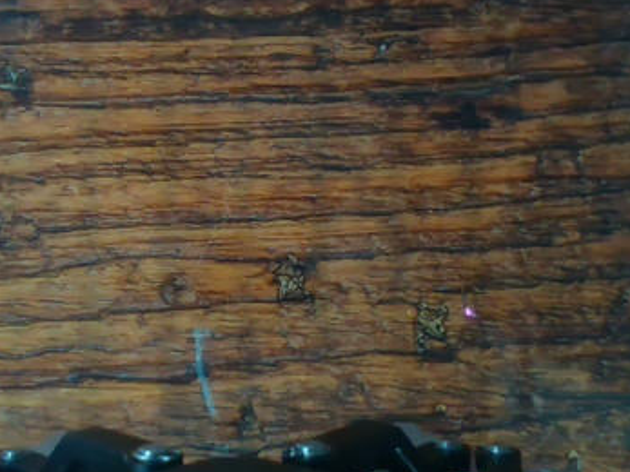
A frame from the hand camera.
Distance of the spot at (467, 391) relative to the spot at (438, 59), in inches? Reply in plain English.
The direct distance between the spot at (438, 59) and the spot at (467, 391) works out to 6.9 in.
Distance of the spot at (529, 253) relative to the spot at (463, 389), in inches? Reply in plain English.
The direct distance between the spot at (463, 389) and the spot at (529, 253) works out to 3.1 in.
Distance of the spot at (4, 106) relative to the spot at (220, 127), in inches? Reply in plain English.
The direct distance between the spot at (220, 127) and the spot at (4, 106) works out to 4.4 in.
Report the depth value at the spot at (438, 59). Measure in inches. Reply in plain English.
From where the picture was taken, the spot at (438, 59) is about 17.0 in away.
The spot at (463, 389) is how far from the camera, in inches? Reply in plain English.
The spot at (463, 389) sits 17.3 in from the camera.
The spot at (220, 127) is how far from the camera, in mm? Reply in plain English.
The depth of the spot at (220, 127) is 423 mm.
